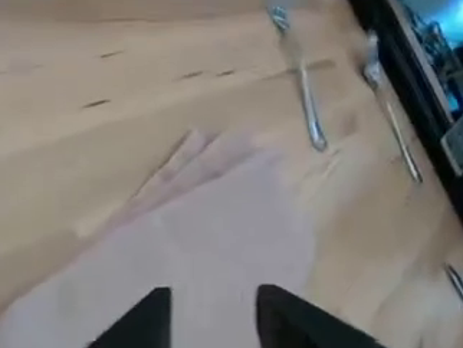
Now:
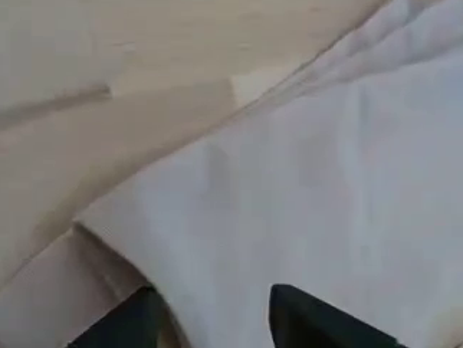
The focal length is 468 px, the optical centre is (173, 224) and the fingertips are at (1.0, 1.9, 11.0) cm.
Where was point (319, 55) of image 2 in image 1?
[139, 189]
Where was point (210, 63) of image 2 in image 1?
[56, 218]
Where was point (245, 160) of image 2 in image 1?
[93, 276]
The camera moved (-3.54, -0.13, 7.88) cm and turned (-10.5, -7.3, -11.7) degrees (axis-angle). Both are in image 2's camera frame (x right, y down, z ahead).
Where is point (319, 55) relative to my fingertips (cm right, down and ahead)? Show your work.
In image 1: (139, 189)
Lens distortion: small
Corrected for the turn = (139, 189) rotated by (10.5, 7.3, 11.7) degrees = (215, 101)
Shift in x = 215 - 319 = -104 px
Pixels from centre = 215 - 173 = 42 px
Depth = (focal length * move right - pixels from centre * move ahead) / shift = (468 * (-3.54) - 42 * 7.88) / (-104) = (-1656.72 - 330.96) / (-104) = -1987.68 / (-104) = 19.1 cm
Right of the camera = (x - centre x) * depth / focal length = (319 - 173) * 19.1 / 468 = 6.0 cm
Down from the camera = (y - centre y) * depth / focal length = (55 - 224) * 19.1 / 468 = -6.9 cm
Offset = (right, down, depth) - fingertips = (6.0, -6.9, 19.1) - (1.0, 1.9, 11.0) = (5.0, -8.8, 8.1) cm
Between the fingers? no
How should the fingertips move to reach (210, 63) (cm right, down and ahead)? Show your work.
In image 1: (56, 218)
Lens distortion: small
Corrected for the turn = (56, 218) rotated by (10.5, 7.3, 11.7) degrees = (128, 115)
Shift in x = 128 - 210 = -82 px
Pixels from centre = 128 - 173 = -45 px
Depth = (focal length * move right - pixels from centre * move ahead) / shift = (468 * (-3.54) - (-45) * 7.88) / (-82) = (-1656.72 - (-354.6)) / (-82) = -1302.12 / (-82) = 15.9 cm
Right of the camera = (x - centre x) * depth / focal length = (210 - 173) * 15.9 / 468 = 1.3 cm
Down from the camera = (y - centre y) * depth / focal length = (63 - 224) * 15.9 / 468 = -5.5 cm
Offset = (right, down, depth) - fingertips = (1.3, -5.5, 15.9) - (1.0, 1.9, 11.0) = (0.3, -7.4, 4.9) cm
Between the fingers? no
